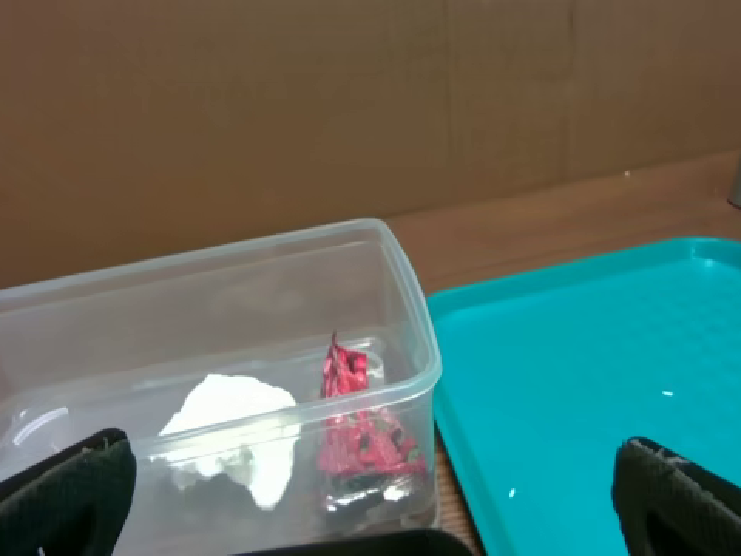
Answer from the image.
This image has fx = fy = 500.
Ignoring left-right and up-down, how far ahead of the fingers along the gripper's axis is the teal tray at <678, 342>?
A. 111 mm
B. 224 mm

B

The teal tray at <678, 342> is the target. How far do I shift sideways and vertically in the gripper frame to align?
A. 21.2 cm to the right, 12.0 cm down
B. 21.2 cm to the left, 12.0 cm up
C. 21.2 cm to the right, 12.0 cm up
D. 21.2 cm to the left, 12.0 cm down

A

